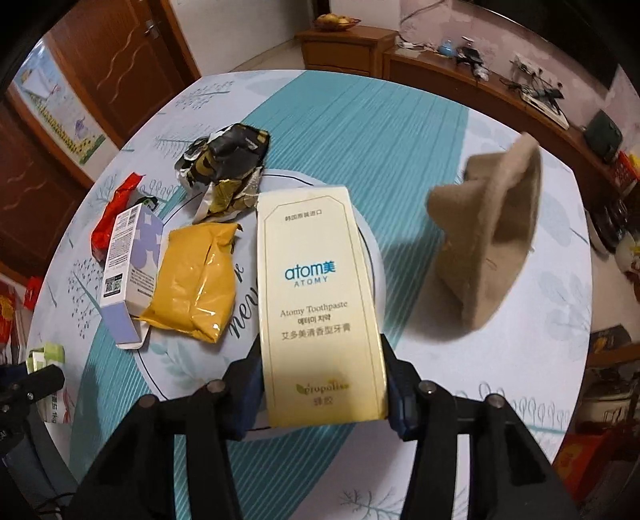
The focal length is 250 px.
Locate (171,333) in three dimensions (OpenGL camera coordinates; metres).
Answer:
(-0.108, -0.042, -0.149)

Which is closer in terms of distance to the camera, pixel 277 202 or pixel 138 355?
pixel 277 202

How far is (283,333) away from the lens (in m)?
0.10

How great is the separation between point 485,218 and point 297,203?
89 mm

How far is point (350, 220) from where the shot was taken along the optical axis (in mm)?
114

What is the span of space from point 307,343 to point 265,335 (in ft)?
0.06

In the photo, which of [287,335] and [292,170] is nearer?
[287,335]

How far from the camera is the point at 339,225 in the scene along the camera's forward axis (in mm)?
114

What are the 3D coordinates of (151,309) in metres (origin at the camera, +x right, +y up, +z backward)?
(-0.109, -0.021, -0.129)

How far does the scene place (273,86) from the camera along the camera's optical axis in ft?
0.83

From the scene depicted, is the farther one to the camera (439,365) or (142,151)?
(142,151)

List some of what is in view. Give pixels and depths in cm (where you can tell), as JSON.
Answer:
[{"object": "flat cream toothpaste box", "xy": [316, 296], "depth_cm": 10.3}, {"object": "red bag", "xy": [114, 216], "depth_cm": 15.7}, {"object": "yellow packet", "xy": [196, 276], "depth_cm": 13.6}, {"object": "green wrapper", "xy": [46, 356]}, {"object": "purple box", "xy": [130, 268], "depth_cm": 13.4}, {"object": "foil wrapper", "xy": [226, 168], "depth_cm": 13.6}]

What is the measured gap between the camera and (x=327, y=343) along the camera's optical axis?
95 mm

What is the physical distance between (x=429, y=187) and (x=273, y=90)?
241mm

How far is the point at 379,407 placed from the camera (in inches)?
3.25

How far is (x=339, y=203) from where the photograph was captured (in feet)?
0.39

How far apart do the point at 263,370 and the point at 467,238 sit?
99 millimetres

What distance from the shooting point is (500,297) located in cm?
12.6
